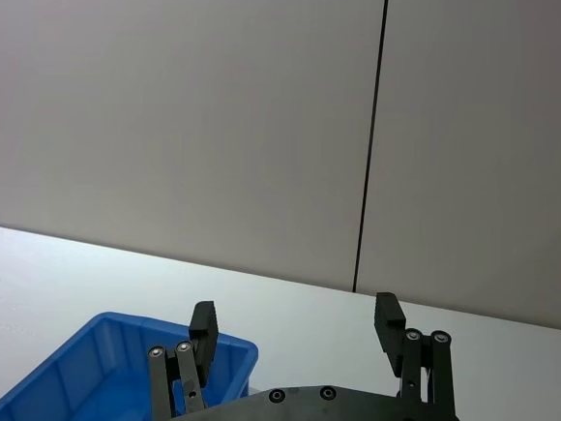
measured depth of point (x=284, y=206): 21.7 inches
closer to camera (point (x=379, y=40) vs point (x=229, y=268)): point (x=379, y=40)
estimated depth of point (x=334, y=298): 21.5 inches
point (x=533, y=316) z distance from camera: 19.7 inches
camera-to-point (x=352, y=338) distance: 18.5 inches
